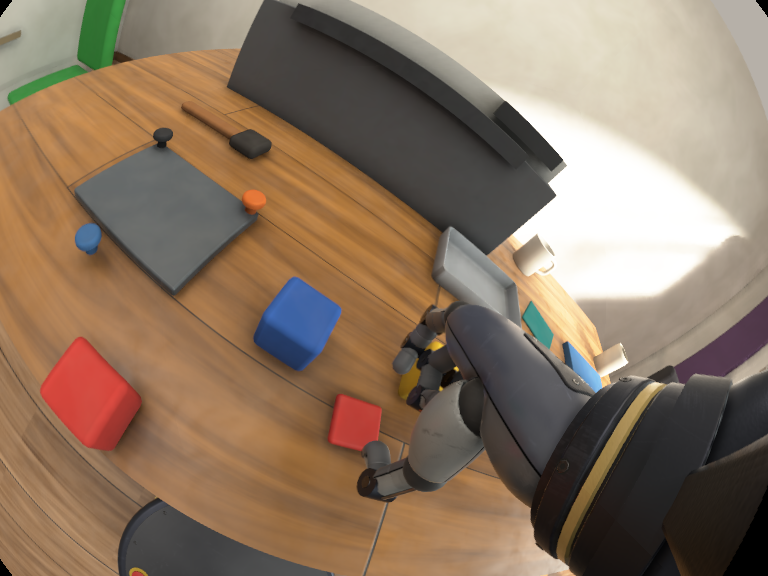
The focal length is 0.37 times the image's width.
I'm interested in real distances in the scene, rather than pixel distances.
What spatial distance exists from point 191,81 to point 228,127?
0.229 meters

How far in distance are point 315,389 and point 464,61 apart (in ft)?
4.937

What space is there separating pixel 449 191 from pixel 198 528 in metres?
0.855

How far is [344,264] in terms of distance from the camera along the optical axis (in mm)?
322

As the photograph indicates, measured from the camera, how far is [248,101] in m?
0.412

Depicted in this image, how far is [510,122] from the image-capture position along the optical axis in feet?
1.140

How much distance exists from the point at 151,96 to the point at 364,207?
0.428 m

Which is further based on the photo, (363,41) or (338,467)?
(363,41)

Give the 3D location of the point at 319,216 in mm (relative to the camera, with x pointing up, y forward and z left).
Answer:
(90, 344, 81)

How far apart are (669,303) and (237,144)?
2705 mm

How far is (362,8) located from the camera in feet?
0.953

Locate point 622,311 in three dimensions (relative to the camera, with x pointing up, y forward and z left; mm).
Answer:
(-180, 1624, -1824)

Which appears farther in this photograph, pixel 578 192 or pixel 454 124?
pixel 578 192

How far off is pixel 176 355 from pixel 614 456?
9.58 inches

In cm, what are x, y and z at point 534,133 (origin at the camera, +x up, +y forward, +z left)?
(23.6, 34.5, -23.0)

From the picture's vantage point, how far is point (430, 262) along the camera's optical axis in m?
0.428

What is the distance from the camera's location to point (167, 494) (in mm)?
111

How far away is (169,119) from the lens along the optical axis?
0.279 meters

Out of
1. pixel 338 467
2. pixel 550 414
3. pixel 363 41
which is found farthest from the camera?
pixel 363 41

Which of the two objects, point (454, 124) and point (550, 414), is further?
point (454, 124)

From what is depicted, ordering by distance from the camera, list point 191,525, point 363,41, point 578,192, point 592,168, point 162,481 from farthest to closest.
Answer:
point 578,192 → point 592,168 → point 191,525 → point 363,41 → point 162,481

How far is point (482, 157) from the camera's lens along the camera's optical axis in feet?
1.304

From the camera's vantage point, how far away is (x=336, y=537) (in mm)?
155
